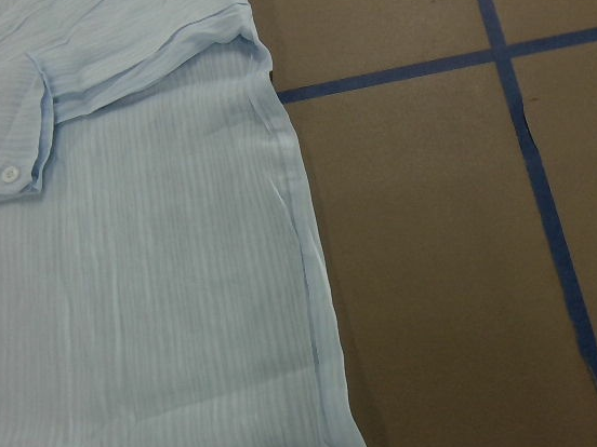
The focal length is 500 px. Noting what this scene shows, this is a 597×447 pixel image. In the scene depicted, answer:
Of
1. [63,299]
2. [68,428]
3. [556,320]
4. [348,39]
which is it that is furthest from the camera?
[348,39]

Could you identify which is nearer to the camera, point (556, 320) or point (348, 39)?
point (556, 320)

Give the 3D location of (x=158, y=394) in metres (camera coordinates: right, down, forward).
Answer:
(-0.082, 0.100, 0.291)

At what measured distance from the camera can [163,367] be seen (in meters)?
0.29

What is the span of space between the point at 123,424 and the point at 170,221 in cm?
12.5

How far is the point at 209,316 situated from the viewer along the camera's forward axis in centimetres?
30.1

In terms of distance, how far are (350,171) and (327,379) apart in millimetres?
128

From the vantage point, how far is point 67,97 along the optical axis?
0.37 meters

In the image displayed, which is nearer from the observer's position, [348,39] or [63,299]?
[63,299]

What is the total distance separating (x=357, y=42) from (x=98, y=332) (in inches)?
10.09

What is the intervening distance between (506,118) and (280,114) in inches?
5.65

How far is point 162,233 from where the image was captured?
1.063 feet

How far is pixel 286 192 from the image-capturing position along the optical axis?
0.32 m

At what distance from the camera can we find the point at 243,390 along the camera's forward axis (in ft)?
0.93

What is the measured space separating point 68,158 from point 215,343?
0.17m

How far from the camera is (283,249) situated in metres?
0.31

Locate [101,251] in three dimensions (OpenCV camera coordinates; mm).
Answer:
(-129, 18, 327)

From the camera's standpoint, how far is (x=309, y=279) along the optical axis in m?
0.30

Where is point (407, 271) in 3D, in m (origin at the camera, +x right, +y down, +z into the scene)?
(0.064, 0.028, 0.292)

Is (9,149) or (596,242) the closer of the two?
(596,242)

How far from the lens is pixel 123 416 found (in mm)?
290

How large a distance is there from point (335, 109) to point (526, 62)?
125 millimetres

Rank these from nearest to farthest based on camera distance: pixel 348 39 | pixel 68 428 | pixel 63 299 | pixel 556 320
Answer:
pixel 556 320, pixel 68 428, pixel 63 299, pixel 348 39
